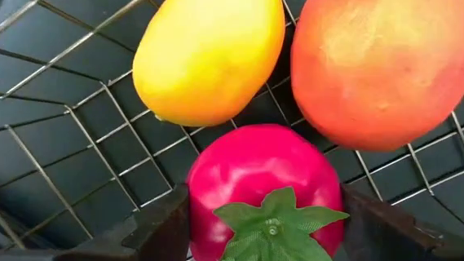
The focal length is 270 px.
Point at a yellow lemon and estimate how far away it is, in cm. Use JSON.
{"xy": [210, 56], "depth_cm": 9.9}
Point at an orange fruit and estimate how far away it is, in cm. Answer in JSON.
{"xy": [386, 69], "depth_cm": 8.6}
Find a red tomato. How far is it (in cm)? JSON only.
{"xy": [262, 207], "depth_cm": 8.8}
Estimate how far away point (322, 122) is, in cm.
10.8
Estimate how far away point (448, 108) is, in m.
0.097
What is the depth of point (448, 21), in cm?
8.3
